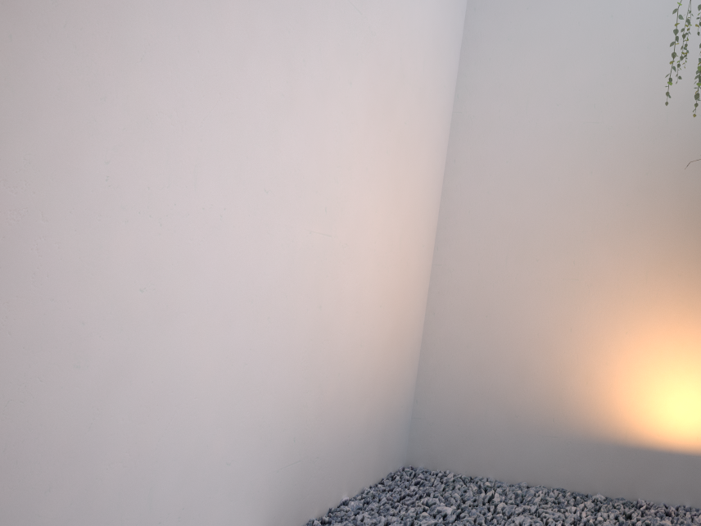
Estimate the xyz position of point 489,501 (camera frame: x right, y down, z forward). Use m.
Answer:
(0.68, 1.19, 3.33)

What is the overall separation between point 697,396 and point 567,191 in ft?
4.42

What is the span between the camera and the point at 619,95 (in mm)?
3622

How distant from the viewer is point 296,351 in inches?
106

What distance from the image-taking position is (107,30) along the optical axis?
179 cm

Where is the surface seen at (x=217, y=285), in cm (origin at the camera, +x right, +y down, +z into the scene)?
(-37, 7, 223)

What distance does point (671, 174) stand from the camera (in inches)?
136

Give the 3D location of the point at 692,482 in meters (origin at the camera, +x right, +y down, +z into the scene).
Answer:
(1.78, 1.16, 3.26)

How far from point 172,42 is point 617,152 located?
8.07ft

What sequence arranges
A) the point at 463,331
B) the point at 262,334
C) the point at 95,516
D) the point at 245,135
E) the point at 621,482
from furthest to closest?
the point at 463,331 > the point at 621,482 > the point at 262,334 > the point at 245,135 > the point at 95,516

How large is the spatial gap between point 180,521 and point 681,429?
8.08ft

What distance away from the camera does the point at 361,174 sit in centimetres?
303

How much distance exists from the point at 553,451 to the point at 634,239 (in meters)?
1.24

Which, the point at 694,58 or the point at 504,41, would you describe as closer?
the point at 694,58

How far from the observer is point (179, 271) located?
2.08 metres

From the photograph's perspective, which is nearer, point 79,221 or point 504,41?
point 79,221

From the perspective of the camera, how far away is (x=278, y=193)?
2476 mm

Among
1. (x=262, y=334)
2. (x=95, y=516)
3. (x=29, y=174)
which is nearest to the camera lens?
(x=29, y=174)

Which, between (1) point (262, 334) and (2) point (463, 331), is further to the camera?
(2) point (463, 331)

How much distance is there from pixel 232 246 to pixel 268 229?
7.5 inches

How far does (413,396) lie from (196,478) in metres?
1.89

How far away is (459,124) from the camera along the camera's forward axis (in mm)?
3987

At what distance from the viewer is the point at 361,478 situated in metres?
3.38
